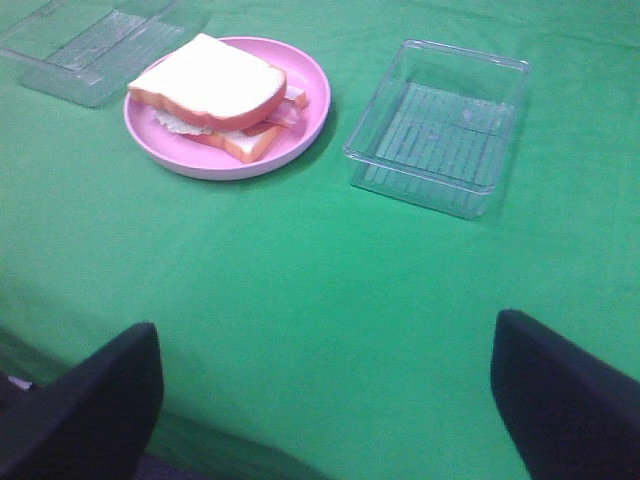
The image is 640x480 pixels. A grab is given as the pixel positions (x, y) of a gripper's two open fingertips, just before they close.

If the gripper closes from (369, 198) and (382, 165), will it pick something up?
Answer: Yes

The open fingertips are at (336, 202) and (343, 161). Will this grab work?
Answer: No

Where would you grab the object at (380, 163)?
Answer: [[488, 146], [514, 153]]

